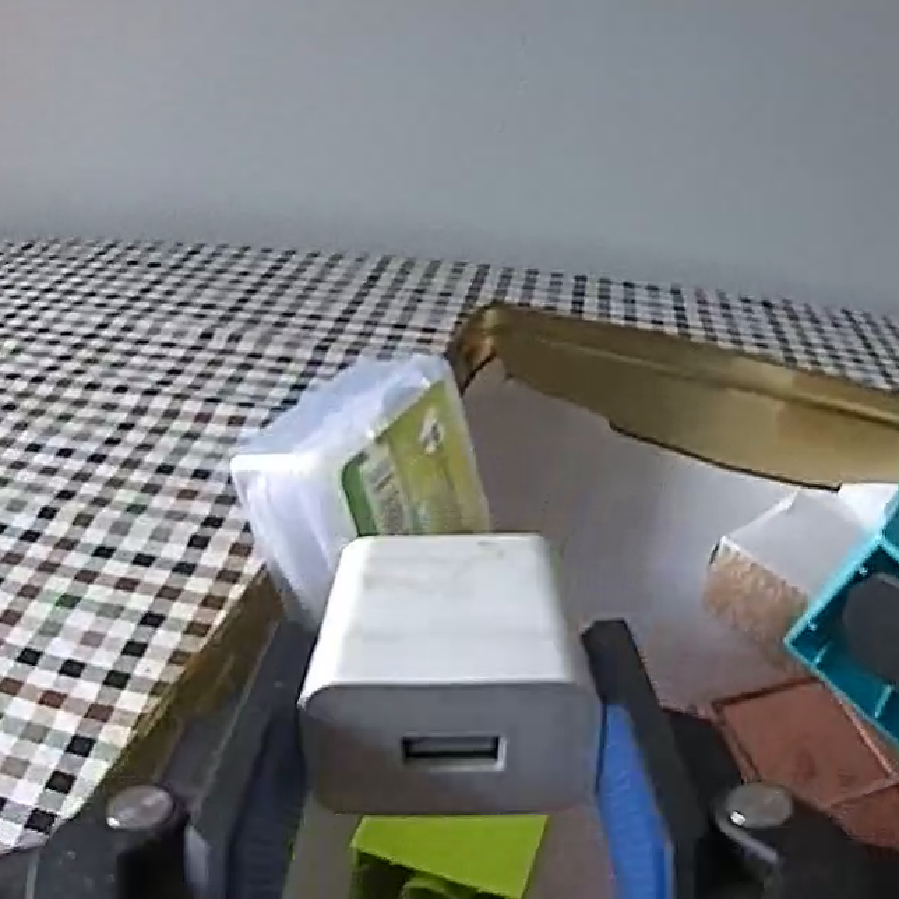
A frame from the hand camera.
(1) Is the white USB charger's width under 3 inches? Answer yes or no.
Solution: Yes.
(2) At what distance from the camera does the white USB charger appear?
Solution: 3.8 inches.
